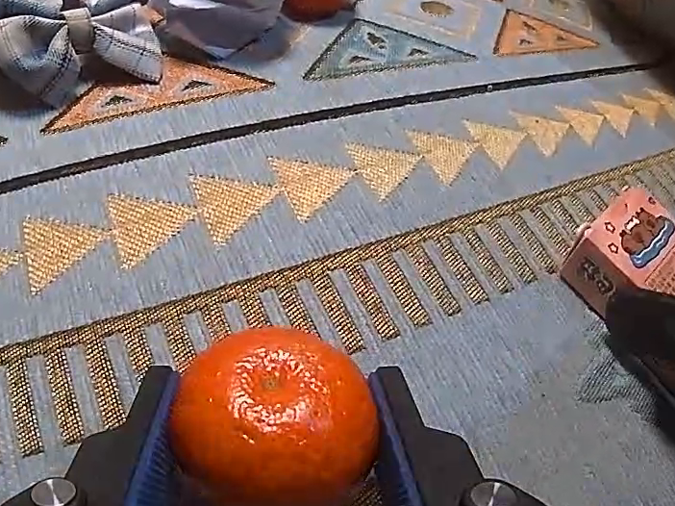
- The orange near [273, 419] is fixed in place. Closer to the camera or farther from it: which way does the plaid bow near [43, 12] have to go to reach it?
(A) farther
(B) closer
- B
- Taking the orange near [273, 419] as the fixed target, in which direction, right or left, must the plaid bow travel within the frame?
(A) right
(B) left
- A
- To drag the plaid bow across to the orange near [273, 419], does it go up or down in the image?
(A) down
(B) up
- A
